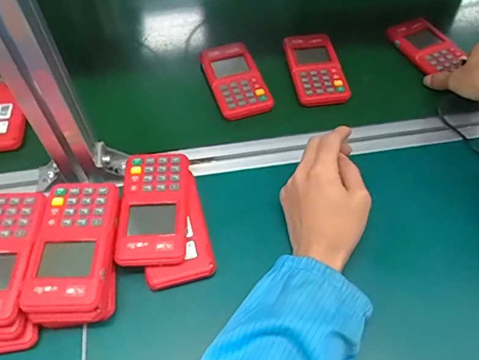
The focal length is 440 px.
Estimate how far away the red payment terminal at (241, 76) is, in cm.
59.8
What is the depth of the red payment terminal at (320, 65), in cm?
62.4
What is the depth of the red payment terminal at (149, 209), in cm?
46.7
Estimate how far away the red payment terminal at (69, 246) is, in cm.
42.2
